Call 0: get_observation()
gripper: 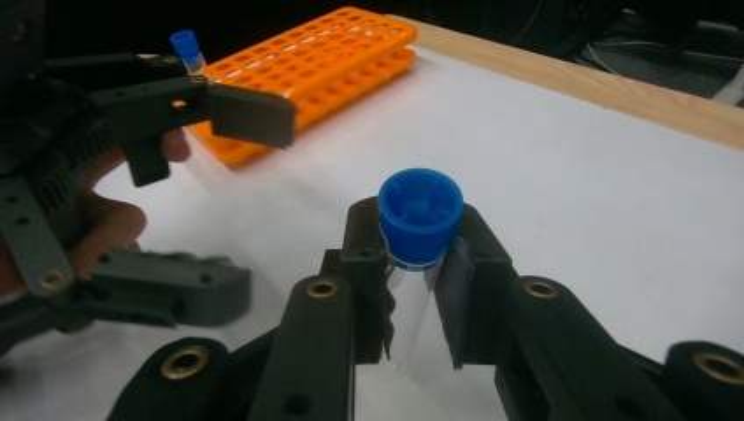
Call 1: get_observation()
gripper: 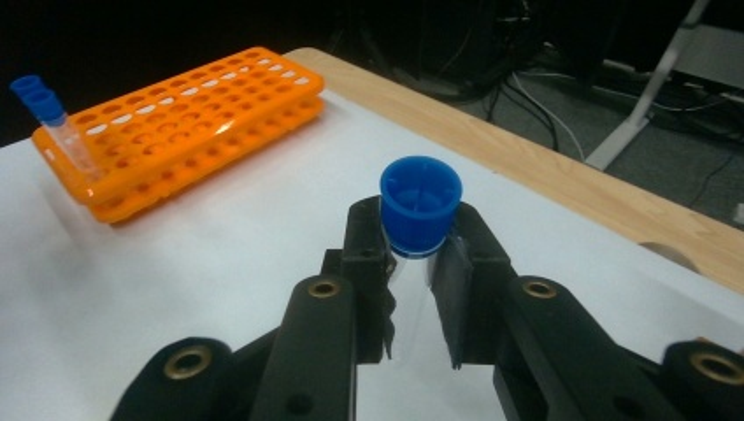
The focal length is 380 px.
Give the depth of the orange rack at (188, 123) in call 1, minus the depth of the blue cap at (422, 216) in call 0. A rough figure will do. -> 25cm
